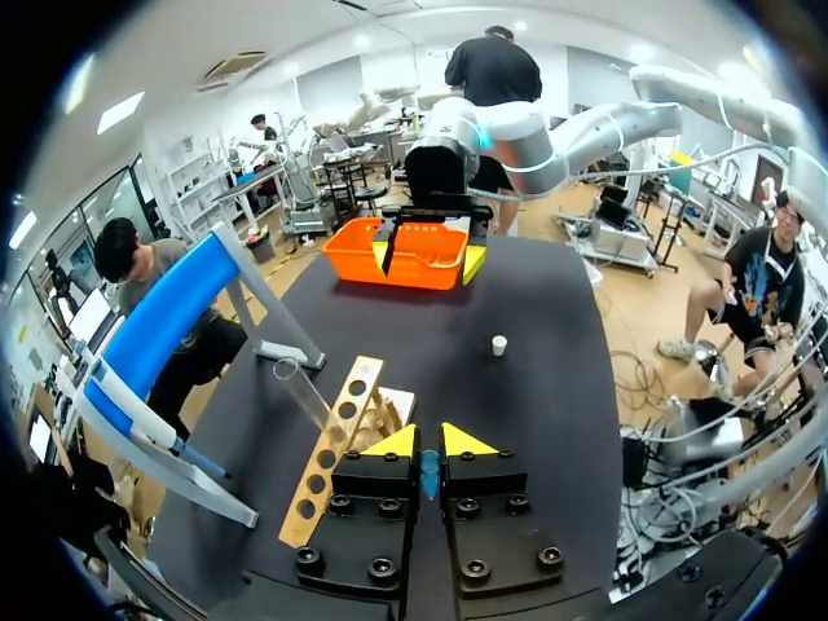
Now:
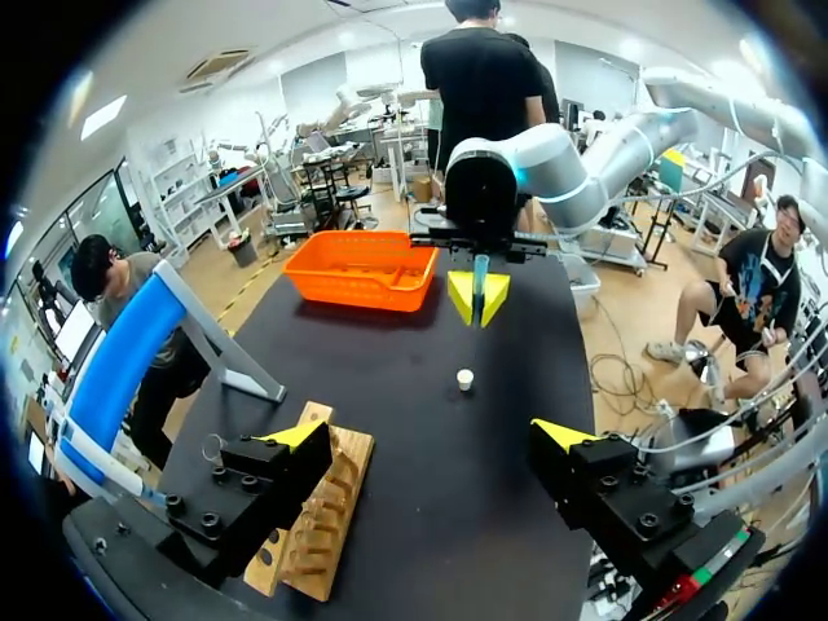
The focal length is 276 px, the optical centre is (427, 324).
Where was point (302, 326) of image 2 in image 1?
[339, 303]
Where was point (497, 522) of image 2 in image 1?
[533, 473]
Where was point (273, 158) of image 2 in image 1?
[292, 157]
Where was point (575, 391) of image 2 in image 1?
[595, 358]
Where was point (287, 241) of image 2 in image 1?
[306, 239]
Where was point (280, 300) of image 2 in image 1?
[316, 279]
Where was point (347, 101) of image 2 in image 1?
[370, 102]
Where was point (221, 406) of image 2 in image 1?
[256, 378]
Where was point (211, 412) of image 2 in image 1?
[247, 381]
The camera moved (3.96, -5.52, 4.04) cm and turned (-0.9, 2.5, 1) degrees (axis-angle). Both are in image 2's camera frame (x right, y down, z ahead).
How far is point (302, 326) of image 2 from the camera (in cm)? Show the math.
Same point in image 1: (339, 303)
Lens distortion: too large to triangulate
Depth ≈ 49.7 cm
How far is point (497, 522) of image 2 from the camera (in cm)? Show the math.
Same point in image 1: (533, 473)
Lens distortion: too large to triangulate
Depth ≈ 25.5 cm
